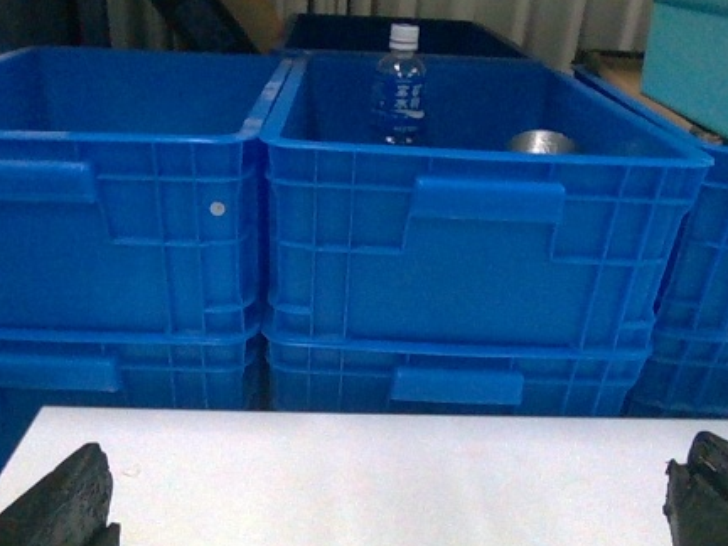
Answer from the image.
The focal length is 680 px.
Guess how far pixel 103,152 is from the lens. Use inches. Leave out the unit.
17.6

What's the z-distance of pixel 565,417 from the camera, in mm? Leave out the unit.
567

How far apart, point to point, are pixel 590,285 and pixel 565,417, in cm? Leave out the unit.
12.1

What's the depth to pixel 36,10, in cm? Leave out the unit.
89.3

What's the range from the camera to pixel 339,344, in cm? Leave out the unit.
52.7

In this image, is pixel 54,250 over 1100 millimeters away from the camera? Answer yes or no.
No.

